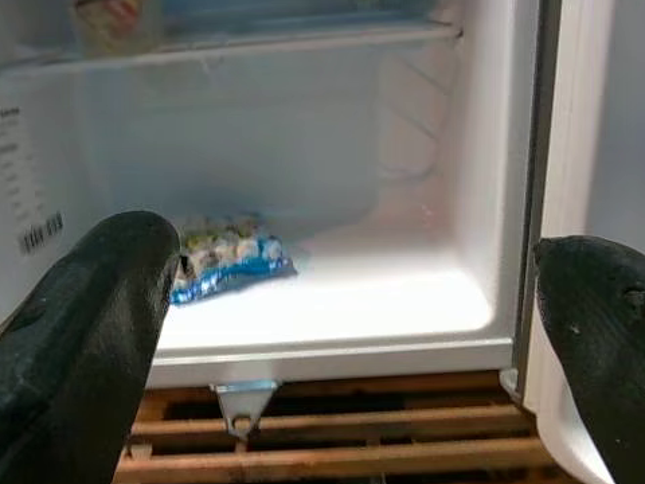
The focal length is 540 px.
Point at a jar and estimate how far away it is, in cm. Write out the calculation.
Position in the image: (109, 4)
Edges: (70, 12), (158, 5)
Size in the image = √((158 − 70)² + (12 − 5)²) = 88 px
Actual size ≈ 6.7 cm
Depth = focal length × actual size / size in the image = 540 × 6.7 / 88 = 41.1 cm
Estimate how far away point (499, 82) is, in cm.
33.0
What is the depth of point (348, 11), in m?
0.632
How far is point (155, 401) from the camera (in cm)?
41.0
